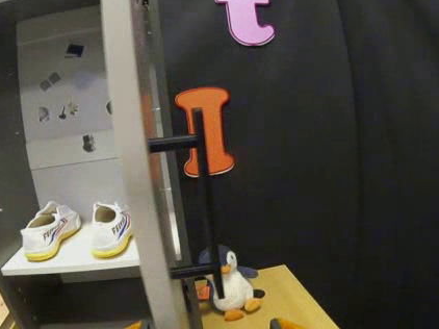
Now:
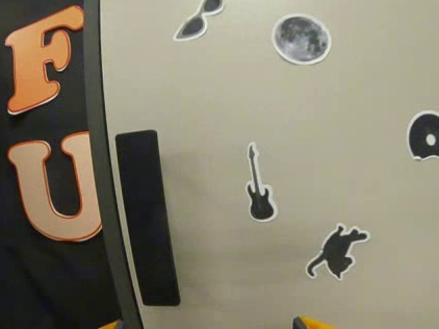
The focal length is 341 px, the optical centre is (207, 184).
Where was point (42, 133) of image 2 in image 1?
out of view
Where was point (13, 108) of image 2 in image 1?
out of view
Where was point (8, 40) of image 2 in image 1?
out of view
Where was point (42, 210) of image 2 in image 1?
out of view
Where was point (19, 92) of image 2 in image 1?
out of view
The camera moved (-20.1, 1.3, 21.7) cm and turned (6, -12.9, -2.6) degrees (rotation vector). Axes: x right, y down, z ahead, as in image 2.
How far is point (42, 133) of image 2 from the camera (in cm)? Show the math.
Same point in image 1: out of view, so can't triangulate
Depth by eye ≈ 81.4 cm
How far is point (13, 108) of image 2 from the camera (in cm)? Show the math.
Same point in image 1: out of view, so can't triangulate
Depth by eye ≈ 81.1 cm
